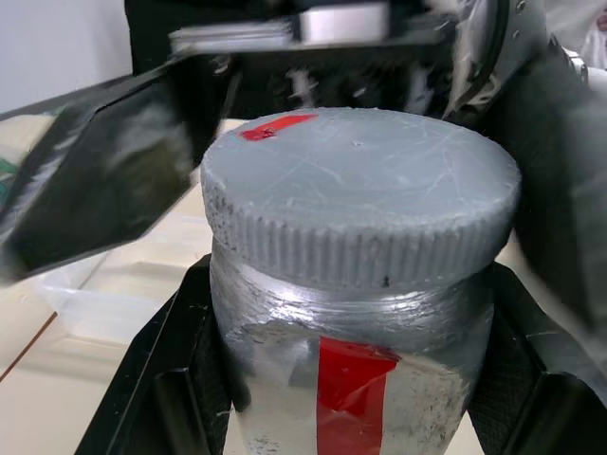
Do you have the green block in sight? no
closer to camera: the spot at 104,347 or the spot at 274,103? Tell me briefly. The closer one is the spot at 274,103.
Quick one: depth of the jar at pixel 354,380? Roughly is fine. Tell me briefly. Approximately 6 centimeters.
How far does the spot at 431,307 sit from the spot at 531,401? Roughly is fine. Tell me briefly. They're about 2 centimeters apart.
